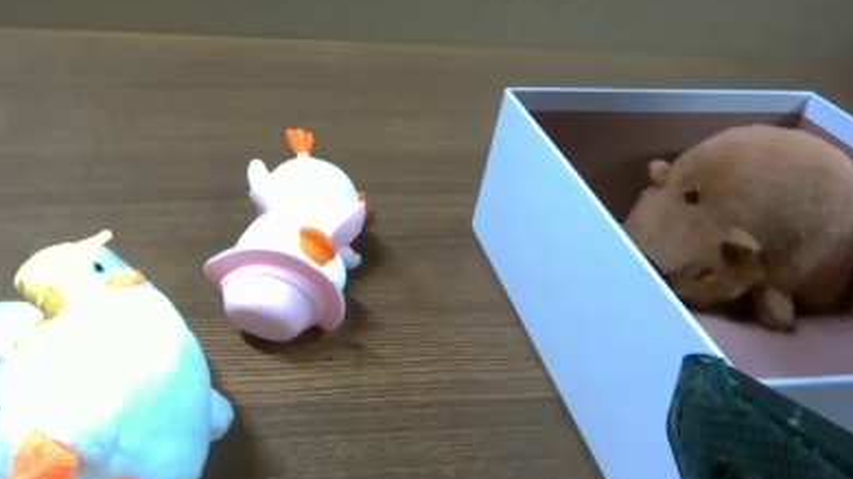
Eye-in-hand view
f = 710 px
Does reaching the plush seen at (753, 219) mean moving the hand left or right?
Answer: right
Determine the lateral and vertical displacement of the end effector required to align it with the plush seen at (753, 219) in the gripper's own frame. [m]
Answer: right 0.193 / down 0.105
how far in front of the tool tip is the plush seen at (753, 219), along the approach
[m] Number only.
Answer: 0.206
